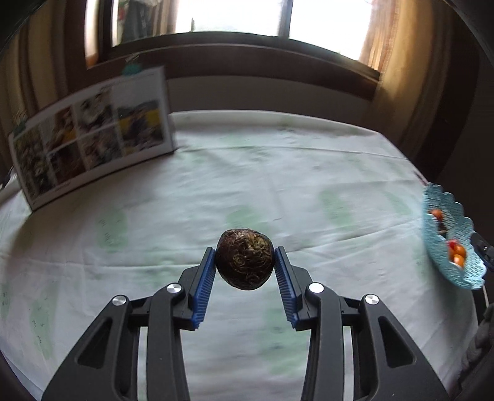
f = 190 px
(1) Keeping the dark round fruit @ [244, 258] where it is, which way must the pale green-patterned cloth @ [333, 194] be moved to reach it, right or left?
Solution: Left
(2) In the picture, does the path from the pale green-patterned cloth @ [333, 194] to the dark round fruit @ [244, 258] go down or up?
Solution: Down
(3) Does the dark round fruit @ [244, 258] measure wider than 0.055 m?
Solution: No
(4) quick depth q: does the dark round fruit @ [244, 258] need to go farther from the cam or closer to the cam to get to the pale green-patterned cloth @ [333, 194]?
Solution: Farther
